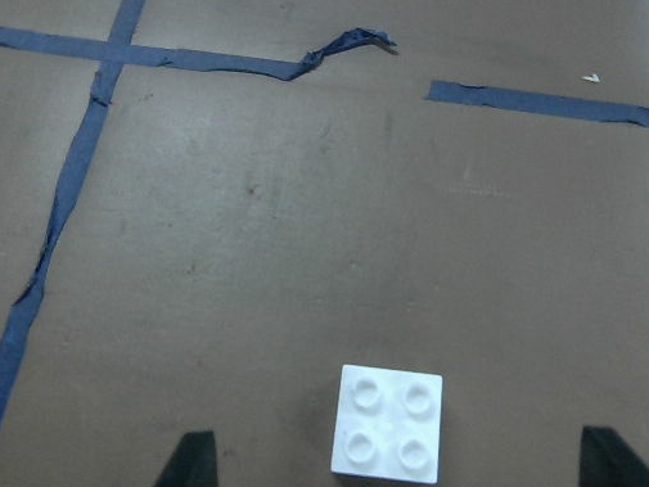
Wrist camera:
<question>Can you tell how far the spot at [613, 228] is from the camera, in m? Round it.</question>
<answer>The distance between the lens and the spot at [613, 228] is 0.22 m.</answer>
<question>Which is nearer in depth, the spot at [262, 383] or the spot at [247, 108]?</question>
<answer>Of the spot at [262, 383] and the spot at [247, 108], nearest the camera position is the spot at [262, 383].</answer>
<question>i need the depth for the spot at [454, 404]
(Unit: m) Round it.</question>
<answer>Measured from the camera, the spot at [454, 404] is 0.20 m away.</answer>
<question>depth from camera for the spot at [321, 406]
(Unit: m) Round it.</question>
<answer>The depth of the spot at [321, 406] is 0.20 m.</answer>
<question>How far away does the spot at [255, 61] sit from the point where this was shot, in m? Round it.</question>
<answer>From the viewpoint of this photo, the spot at [255, 61] is 0.26 m away.</answer>
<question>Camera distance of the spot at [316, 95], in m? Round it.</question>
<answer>The camera depth at the spot at [316, 95] is 0.25 m.</answer>
